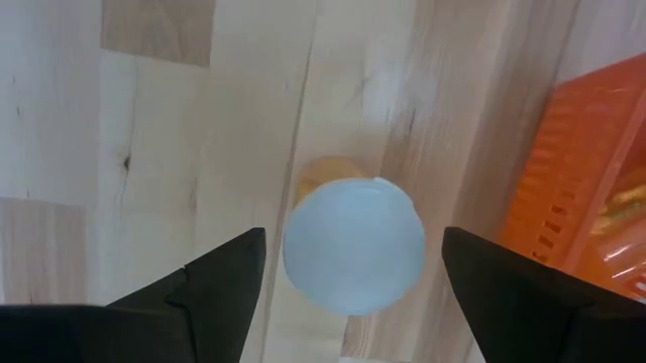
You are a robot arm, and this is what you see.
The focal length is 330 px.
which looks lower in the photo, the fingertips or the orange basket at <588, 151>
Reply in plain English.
In the photo, the fingertips appear lower than the orange basket at <588, 151>.

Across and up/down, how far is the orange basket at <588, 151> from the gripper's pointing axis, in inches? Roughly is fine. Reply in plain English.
The in-plane displacement from the gripper axis to the orange basket at <588, 151> amounts to 4in right and 1in up.

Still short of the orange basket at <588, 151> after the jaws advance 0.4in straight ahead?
Yes

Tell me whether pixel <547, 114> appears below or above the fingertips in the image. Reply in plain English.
Pixel <547, 114> appears above the fingertips in the image.

